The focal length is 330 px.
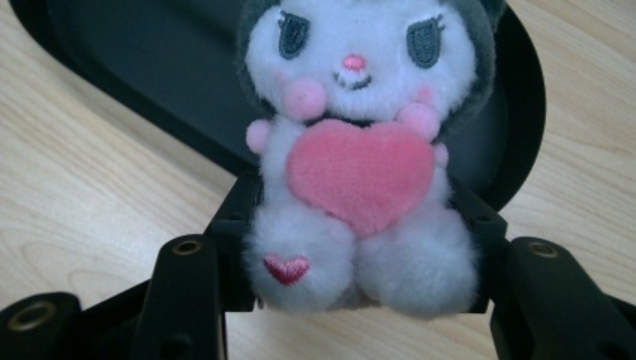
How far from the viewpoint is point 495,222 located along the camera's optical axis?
0.240 ft

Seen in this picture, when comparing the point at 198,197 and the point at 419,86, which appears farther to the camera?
the point at 198,197

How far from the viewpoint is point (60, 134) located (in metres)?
0.182

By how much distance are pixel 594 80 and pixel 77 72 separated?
303 millimetres

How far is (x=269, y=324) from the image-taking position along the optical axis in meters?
0.174

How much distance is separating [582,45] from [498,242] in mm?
203

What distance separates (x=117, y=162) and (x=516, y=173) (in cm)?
21.4

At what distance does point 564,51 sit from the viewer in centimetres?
20.1

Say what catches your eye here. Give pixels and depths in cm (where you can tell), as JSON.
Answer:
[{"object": "plush toy", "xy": [360, 171]}, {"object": "tray", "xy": [516, 126], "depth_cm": 18.1}]

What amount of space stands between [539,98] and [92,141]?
0.789 feet

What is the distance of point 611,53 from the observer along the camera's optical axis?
0.202m

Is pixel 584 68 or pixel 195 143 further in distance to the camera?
pixel 584 68

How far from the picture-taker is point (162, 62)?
0.615 feet

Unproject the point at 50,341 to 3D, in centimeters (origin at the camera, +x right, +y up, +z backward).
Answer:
(-3.9, -2.3, -4.7)

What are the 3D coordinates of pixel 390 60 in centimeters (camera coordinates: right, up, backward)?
(1.4, 2.3, -6.4)

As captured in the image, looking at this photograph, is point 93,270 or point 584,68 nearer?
point 93,270

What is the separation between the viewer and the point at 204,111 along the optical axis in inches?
7.29

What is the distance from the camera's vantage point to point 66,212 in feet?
0.582
